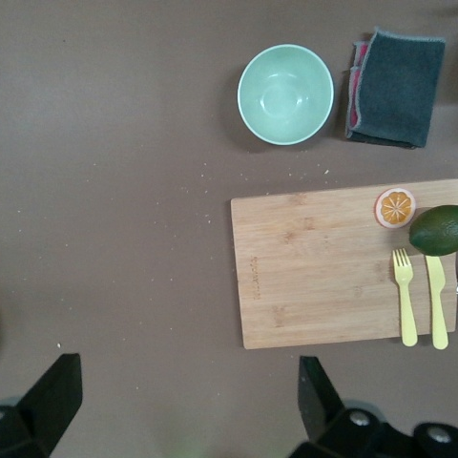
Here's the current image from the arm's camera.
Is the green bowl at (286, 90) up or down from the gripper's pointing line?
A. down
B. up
B
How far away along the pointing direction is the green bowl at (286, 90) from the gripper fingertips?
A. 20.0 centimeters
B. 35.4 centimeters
B
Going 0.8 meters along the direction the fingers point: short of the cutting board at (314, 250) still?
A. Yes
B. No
B
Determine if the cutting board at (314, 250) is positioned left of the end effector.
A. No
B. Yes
A
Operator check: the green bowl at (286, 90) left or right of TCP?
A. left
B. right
B
